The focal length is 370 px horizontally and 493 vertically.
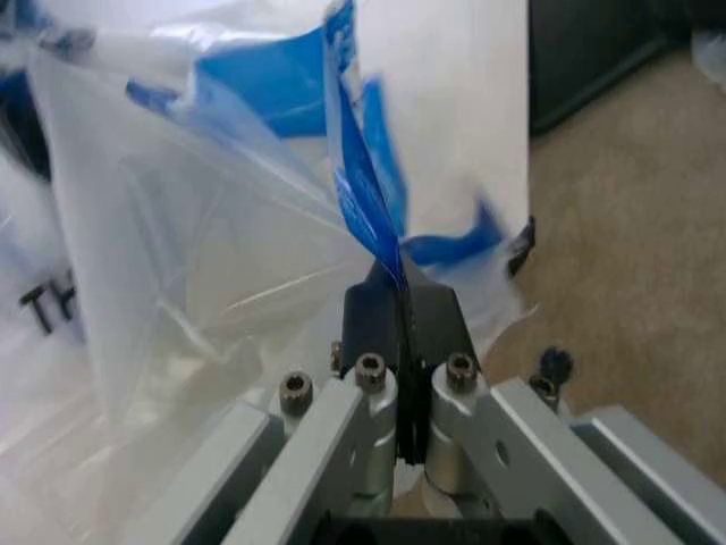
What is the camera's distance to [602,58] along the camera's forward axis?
0.877 metres

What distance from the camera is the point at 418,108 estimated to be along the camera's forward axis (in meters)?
0.432

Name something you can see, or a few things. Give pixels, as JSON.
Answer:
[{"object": "garbage bag", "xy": [227, 217]}]

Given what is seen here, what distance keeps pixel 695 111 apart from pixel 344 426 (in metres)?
1.039

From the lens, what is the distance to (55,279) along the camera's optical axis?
0.236 meters

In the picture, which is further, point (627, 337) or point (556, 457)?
point (627, 337)

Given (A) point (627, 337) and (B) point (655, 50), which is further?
(B) point (655, 50)

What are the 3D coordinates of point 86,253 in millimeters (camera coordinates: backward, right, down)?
(-239, -177, -11)

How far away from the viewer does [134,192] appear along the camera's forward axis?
24.9cm

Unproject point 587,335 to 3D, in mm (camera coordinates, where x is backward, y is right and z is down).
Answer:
(-625, 388, 76)

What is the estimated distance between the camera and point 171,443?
30.5 centimetres

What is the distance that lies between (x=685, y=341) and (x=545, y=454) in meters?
0.690

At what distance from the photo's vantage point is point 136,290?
0.857ft

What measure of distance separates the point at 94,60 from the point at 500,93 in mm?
488

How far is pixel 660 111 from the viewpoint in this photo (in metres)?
0.811

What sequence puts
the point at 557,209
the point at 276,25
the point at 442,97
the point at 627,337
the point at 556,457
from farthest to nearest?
the point at 557,209
the point at 627,337
the point at 442,97
the point at 276,25
the point at 556,457

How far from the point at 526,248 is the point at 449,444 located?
72.4 centimetres

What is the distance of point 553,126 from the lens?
0.874m
